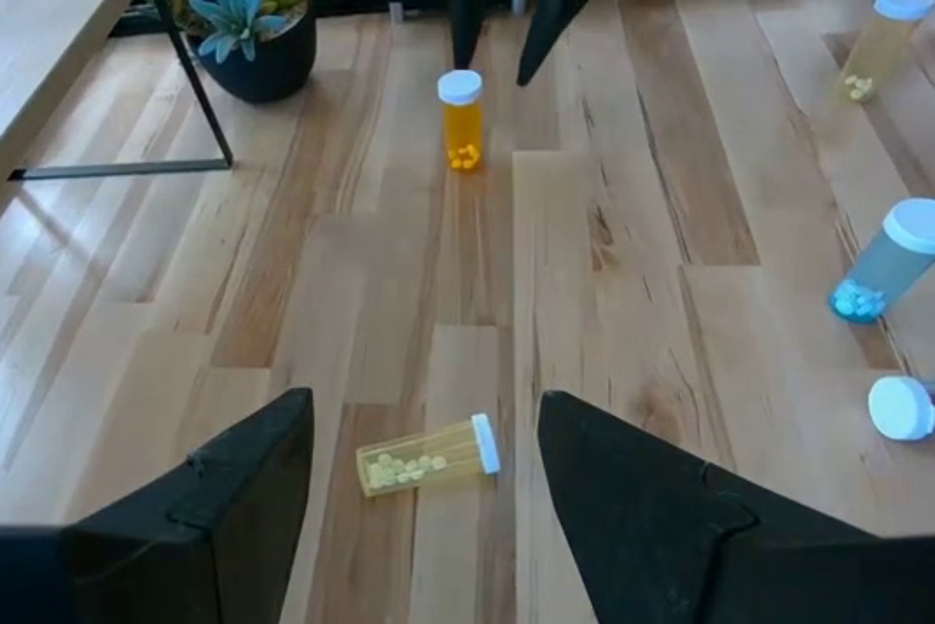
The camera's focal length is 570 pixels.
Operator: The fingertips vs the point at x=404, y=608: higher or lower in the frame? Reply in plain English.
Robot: In the frame, the fingertips appear higher than the point at x=404, y=608.
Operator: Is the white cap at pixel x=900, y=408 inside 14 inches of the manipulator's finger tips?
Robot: yes
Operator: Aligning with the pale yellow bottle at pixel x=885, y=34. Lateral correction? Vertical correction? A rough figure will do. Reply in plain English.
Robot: 12 inches to the right and 4 inches up, then it's aligned.
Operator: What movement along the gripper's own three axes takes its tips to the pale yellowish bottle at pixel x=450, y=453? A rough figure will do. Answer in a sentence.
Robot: The fingertips need to go 1 inch to the right, 4 inches down and 6 inches forward.
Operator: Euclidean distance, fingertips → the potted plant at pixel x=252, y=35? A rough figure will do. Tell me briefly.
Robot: approx 15 inches
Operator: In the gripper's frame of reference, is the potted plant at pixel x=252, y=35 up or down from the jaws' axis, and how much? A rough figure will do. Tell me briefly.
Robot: It's 4 inches up in the gripper's frame.
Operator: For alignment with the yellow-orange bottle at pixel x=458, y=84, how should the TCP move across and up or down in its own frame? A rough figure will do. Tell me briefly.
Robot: Translate 1 inch to the right and 3 inches up.
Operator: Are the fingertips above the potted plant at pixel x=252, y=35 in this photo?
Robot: No.
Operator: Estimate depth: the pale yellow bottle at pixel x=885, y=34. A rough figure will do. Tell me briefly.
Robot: Around 13 inches.
